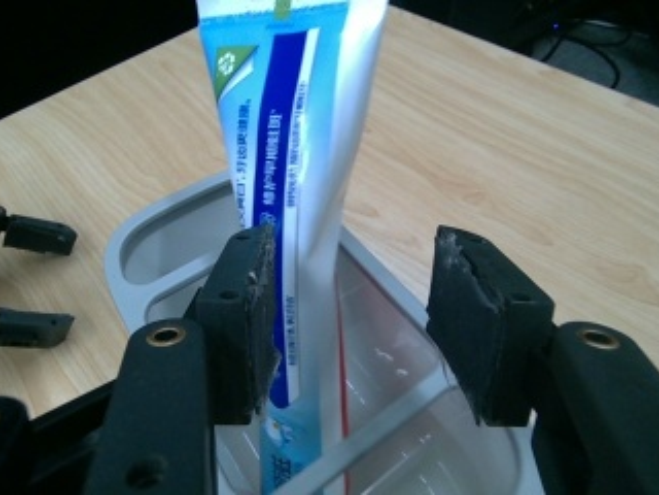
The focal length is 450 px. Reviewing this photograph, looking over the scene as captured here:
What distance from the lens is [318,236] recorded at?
0.121 meters

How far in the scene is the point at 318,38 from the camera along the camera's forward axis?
0.362 ft

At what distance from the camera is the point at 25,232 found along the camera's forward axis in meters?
0.280

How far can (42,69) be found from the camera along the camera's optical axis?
0.554 metres

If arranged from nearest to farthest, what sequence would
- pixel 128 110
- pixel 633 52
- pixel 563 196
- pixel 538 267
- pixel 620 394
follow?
pixel 620 394
pixel 538 267
pixel 563 196
pixel 128 110
pixel 633 52

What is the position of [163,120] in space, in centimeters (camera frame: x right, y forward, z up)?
(-14.6, 38.9, 11.1)

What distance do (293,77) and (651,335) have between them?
0.243 m

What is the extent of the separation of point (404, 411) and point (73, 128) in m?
0.397

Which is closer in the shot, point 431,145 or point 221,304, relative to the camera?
point 221,304

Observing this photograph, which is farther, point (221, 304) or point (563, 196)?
point (563, 196)

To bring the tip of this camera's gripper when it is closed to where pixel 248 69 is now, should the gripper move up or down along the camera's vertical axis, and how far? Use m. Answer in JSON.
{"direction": "up", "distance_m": 0.055}

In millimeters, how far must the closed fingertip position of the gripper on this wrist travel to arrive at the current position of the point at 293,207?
23

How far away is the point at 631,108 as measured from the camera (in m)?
0.361

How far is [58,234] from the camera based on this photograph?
289mm

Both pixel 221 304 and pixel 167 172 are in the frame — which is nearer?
pixel 221 304

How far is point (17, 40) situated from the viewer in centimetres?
52.3

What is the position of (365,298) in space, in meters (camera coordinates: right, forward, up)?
(0.012, 0.153, -0.017)

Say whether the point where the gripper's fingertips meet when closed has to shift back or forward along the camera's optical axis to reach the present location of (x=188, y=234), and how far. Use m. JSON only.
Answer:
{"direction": "forward", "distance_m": 0.059}

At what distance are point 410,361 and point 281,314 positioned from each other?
0.140ft

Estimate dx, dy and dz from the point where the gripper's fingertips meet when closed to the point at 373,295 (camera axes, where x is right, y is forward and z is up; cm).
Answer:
(0.9, 3.8, -1.0)

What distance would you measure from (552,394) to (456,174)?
27.5 cm

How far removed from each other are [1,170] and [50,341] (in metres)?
0.199

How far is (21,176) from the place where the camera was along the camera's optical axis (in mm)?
358

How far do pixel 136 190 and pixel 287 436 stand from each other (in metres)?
0.264

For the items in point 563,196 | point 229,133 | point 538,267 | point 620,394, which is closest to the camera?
point 620,394

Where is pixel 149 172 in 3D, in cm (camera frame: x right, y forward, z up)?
(-14.3, 35.0, 6.0)

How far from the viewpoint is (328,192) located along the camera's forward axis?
0.118 meters
